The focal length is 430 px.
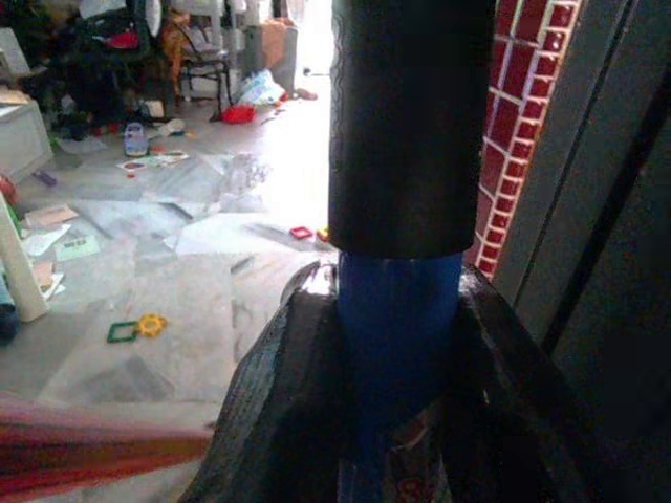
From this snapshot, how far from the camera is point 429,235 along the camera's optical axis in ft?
0.202

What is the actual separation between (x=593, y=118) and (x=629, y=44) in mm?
60

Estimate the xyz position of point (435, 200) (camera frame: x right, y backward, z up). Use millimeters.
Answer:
(14, -61, 7)

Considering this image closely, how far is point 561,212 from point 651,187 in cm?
7.5

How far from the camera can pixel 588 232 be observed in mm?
426

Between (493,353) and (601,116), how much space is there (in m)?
0.393

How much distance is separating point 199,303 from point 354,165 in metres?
1.203

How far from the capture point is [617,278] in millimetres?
433

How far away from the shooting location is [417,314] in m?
0.065

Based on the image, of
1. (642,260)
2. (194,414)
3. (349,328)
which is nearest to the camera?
(349,328)

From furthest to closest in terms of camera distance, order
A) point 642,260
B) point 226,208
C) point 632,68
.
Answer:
point 226,208 → point 642,260 → point 632,68

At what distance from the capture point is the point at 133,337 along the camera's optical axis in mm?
1070

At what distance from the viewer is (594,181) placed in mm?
400

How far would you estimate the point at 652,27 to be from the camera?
0.329 m

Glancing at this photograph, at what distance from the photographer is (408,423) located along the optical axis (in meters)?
0.073

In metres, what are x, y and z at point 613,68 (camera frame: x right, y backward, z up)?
(0.229, -0.348, 0.146)

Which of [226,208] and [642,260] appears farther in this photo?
[226,208]

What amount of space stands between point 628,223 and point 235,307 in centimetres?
97.2

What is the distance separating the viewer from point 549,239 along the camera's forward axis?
439 millimetres

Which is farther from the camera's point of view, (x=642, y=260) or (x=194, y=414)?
(x=194, y=414)

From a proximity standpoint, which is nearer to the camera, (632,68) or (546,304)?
(632,68)

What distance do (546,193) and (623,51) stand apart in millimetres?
130

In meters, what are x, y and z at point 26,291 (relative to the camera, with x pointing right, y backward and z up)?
(-0.776, -1.074, -0.112)
